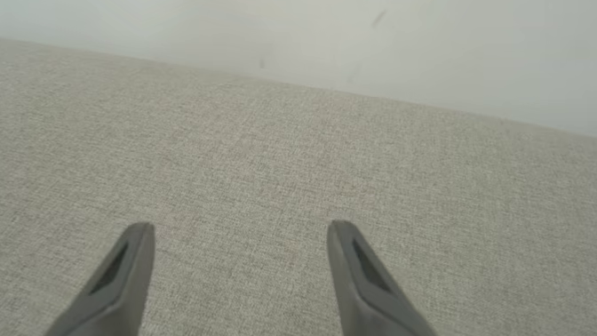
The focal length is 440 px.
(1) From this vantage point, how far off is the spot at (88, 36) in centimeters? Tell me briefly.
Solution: The depth is 52 cm.
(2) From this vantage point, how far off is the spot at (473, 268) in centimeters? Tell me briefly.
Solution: The depth is 19 cm.
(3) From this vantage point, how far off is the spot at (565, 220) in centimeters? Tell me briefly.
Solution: The depth is 22 cm.
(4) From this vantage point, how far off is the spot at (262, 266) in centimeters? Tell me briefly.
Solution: The depth is 18 cm.
